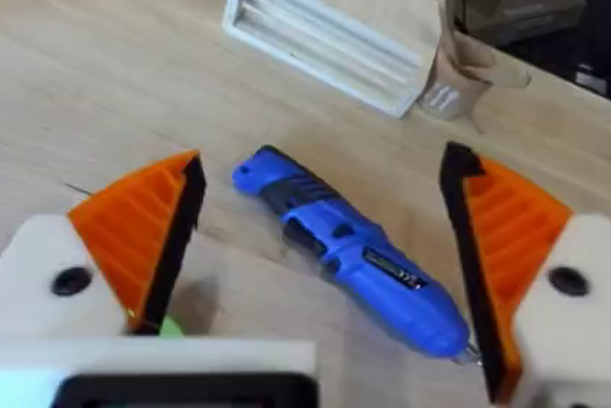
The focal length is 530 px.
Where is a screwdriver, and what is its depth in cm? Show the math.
Position in the image: (353, 248)
Edge pixels: (252, 156), (467, 361)
Size in the image = √((467 - 252)² + (361 - 156)²) = 297 px
True size ≈ 22.4 cm
Depth = focal length × true size / size in the image = 530 × 22.4 / 297 = 40.0 cm
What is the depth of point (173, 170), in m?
0.164
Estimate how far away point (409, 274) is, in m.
0.379
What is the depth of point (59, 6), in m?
0.458
